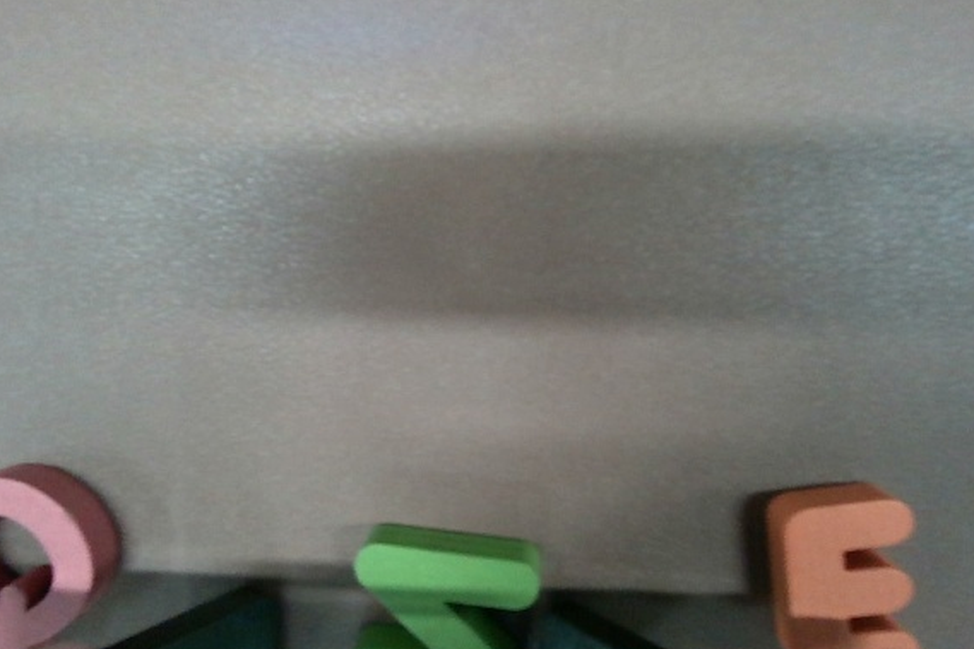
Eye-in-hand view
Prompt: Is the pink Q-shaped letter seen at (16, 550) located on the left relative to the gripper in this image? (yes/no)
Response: Yes.

